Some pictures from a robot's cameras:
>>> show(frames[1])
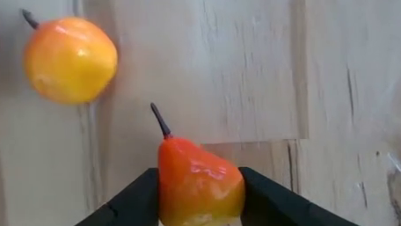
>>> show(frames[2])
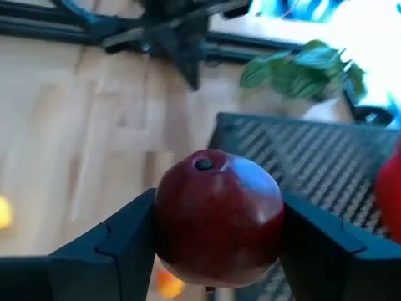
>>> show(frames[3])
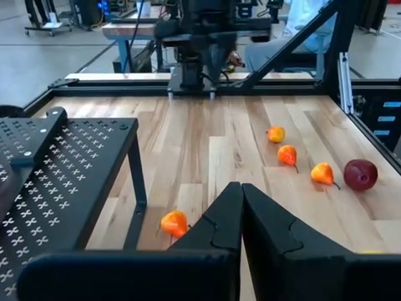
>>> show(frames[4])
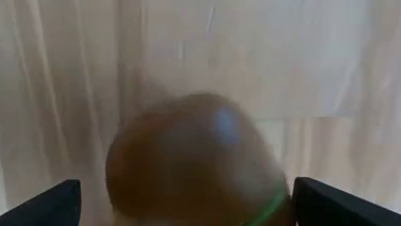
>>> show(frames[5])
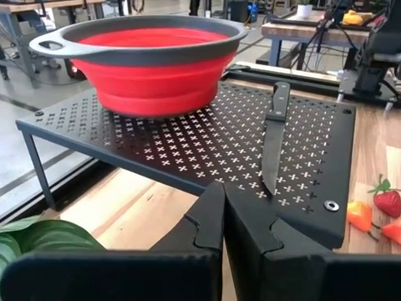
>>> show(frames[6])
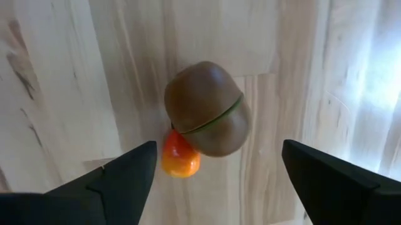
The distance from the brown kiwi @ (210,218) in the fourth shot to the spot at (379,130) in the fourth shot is 8.9 cm.
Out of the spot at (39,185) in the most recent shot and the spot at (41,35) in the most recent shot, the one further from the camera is the spot at (39,185) in the most recent shot.
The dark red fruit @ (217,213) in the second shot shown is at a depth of 7.9 cm.
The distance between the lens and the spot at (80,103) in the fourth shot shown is 11.9 cm.
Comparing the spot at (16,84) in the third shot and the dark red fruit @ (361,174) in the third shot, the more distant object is the spot at (16,84) in the third shot.
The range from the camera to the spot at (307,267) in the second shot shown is 7.6 cm.
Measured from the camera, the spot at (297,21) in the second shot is 67.7 cm away.
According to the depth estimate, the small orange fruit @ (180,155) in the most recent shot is 14.8 cm from the camera.
